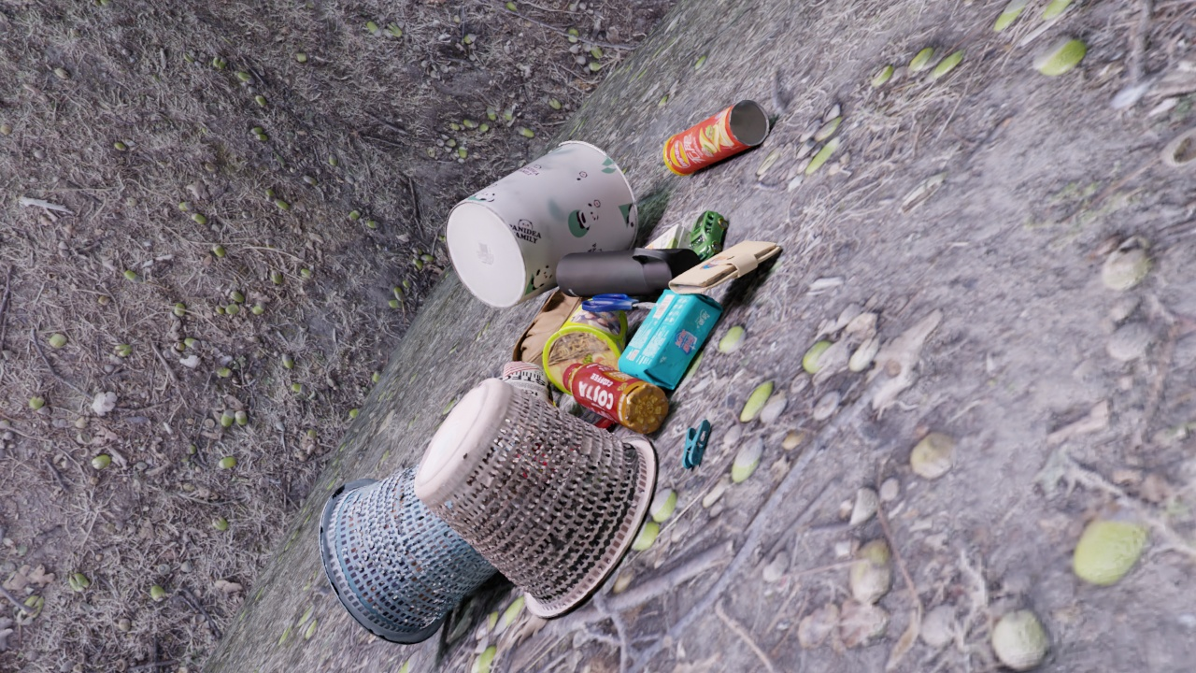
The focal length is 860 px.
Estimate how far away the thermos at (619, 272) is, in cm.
119.8
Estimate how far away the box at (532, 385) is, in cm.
114.6
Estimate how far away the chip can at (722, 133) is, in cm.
135.5
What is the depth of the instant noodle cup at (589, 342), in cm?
118.7
